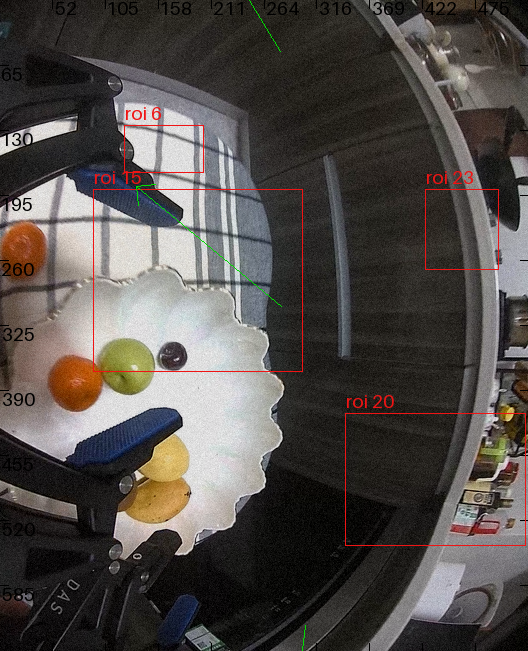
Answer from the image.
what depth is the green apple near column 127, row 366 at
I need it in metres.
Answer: 0.187 m
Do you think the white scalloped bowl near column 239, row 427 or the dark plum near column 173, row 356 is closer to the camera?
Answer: the dark plum
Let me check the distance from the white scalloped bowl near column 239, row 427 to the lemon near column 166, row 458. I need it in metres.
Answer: 0.108 m
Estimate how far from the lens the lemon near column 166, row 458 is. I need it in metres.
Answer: 0.202 m
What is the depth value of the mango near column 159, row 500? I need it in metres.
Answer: 0.205 m
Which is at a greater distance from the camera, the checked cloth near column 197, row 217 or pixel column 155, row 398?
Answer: the checked cloth near column 197, row 217
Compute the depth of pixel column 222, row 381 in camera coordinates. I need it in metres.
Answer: 0.289 m
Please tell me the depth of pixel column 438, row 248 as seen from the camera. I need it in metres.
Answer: 0.488 m
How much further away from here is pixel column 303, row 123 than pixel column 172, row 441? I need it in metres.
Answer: 0.467 m
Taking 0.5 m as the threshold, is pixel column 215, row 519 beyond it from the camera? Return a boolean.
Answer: false
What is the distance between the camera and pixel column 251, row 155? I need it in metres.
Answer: 0.861 m
